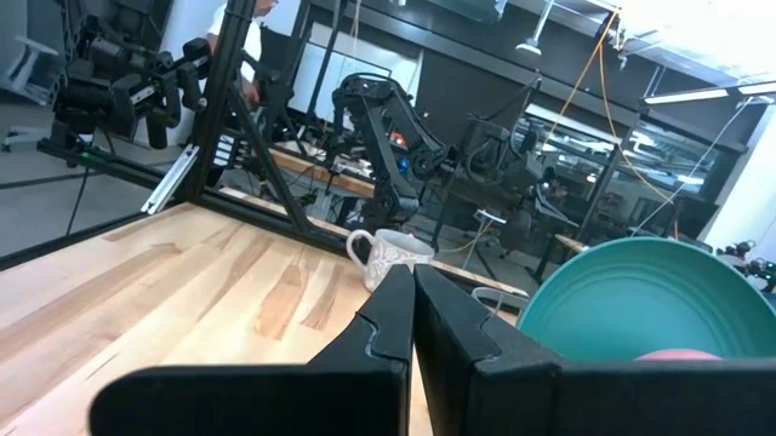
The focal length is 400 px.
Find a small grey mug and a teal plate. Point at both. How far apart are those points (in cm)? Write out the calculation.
Small grey mug: pixel (397, 248), depth ≈ 62.6 cm
Teal plate: pixel (643, 297), depth ≈ 33.4 cm
Difference in the image plane ≈ 20.3 cm
Depth difference = 62.6 - 33.4 = 29.2 cm
Distance = sqrt(difference in the image plane^2 + depth difference^2) = sqrt(20.3^2 + 29.2^2) = 35.6 cm
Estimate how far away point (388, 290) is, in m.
0.087
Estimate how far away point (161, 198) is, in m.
0.660
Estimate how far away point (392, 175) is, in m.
0.739
